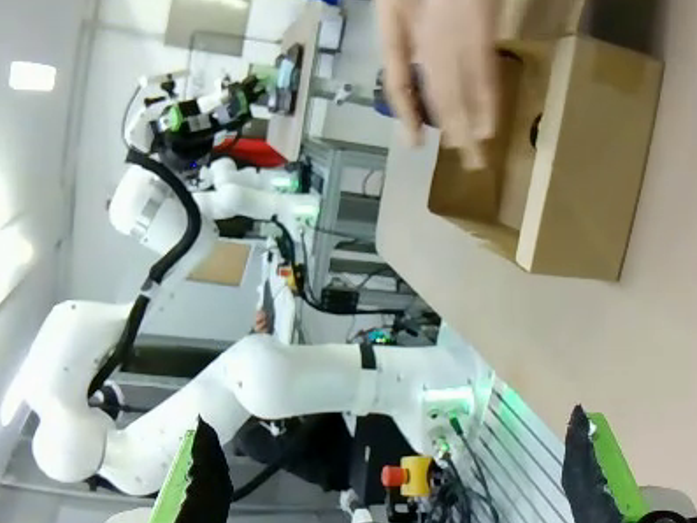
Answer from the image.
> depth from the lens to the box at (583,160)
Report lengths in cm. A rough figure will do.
45 centimetres
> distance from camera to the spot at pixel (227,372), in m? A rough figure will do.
0.92 metres
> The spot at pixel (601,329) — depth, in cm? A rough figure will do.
50 centimetres
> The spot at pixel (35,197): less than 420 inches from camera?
yes
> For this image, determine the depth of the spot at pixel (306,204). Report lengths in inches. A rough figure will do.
95 inches
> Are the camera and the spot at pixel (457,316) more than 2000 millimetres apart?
no
